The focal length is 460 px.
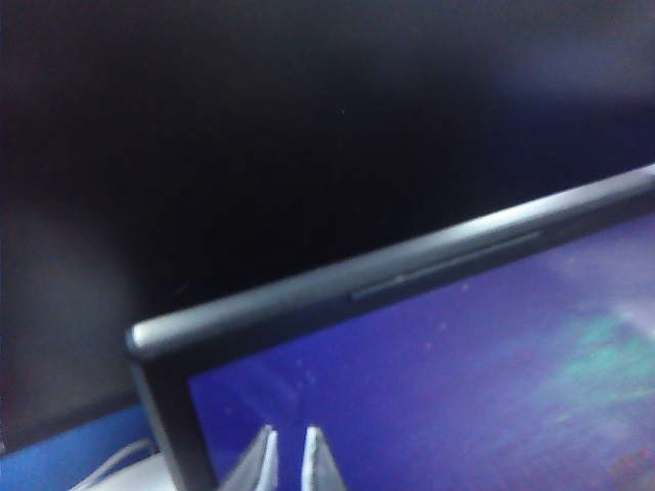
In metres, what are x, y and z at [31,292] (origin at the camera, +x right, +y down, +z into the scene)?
(-0.147, 0.022, 0.226)

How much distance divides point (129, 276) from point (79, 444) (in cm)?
23.2

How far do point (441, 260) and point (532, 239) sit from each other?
0.035 m

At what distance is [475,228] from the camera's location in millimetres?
146

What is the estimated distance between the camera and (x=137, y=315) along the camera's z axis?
0.825 ft

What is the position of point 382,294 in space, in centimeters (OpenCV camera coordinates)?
(1.4, 1.4, 13.7)

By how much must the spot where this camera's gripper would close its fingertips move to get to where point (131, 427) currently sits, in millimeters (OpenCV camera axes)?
(-169, 119, 312)

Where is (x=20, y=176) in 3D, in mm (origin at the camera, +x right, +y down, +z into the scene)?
(-136, -31, 202)

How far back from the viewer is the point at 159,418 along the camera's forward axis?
124mm

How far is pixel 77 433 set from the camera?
384 mm

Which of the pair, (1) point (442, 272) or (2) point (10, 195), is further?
(2) point (10, 195)

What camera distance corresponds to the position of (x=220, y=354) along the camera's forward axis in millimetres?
124

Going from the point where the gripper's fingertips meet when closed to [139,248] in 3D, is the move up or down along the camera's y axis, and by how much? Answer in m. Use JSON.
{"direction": "up", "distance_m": 0.037}

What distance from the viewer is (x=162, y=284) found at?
0.821 feet

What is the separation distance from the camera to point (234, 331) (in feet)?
0.402

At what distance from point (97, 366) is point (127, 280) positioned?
5.1 cm

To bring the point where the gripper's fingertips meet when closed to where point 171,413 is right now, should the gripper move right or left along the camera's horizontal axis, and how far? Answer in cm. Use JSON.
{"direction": "left", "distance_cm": 3.5}

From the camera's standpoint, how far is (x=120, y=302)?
24.6 centimetres

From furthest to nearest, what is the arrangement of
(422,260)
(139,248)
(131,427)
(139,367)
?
(131,427), (139,248), (422,260), (139,367)

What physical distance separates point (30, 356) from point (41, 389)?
0.020m

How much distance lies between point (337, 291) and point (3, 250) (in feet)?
0.575

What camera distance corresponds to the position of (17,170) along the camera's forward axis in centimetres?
20.0

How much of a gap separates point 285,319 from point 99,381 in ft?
0.585

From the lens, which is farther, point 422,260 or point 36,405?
point 36,405

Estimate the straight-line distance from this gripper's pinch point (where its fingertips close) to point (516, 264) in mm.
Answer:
97

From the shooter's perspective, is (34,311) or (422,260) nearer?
(422,260)

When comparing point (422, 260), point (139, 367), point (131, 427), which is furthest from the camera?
point (131, 427)
